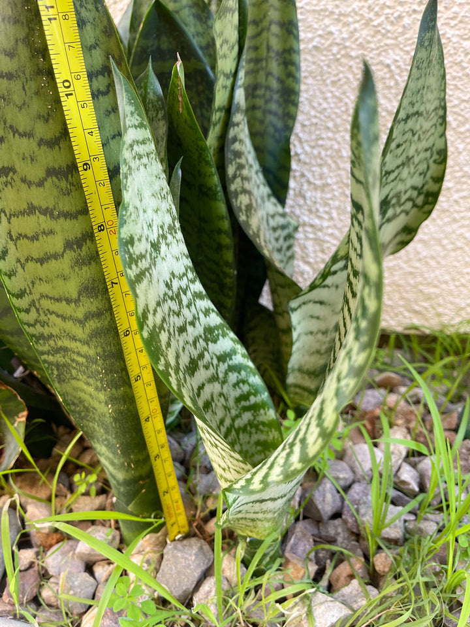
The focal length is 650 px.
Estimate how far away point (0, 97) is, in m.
0.369
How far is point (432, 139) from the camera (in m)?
0.407
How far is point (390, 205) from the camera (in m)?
0.411
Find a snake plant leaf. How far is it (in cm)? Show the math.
Location: (352, 354)
Edge pixels: (264, 537), (368, 70)
Size in pixels = sqrt((368 - 264)^2 + (537 - 70)^2) = 478 px
True size: about 22.6 cm
Depth = focal length * true size / size in pixels = 650 * 22.6 / 478 = 30.7 cm
